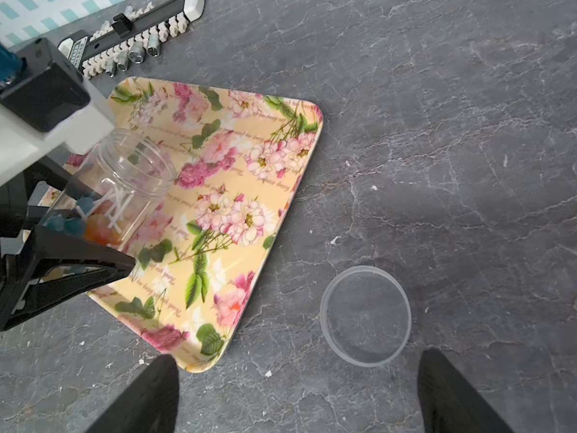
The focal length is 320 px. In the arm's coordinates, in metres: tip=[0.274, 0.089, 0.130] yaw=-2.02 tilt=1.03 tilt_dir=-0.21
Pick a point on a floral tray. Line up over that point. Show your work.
Floral tray: pixel (238, 140)
Where the gripper would land: (371, 387)
Offset right in the picture ≈ -0.103 m
Offset up in the picture ≈ 0.192 m
Picture right, in the arm's axes = (cos(yaw), sin(yaw)) = (cos(-2.02), sin(-2.02)) = (-0.434, -0.901)
Picture up, in the arm's axes = (-sin(yaw), cos(yaw)) = (0.901, -0.434)
Move = offset right × picture right + offset up × picture up = -0.103 × (-0.434, -0.901) + 0.192 × (0.901, -0.434) = (0.218, 0.009) m
New position = tip + move = (0.274, 0.089) + (0.218, 0.009) = (0.492, 0.098) m
Length of the move = √(0.218² + 0.009²) = 0.218 m
Already lined up (within 0.02 m)? 0.218 ≥ 0.02, so no
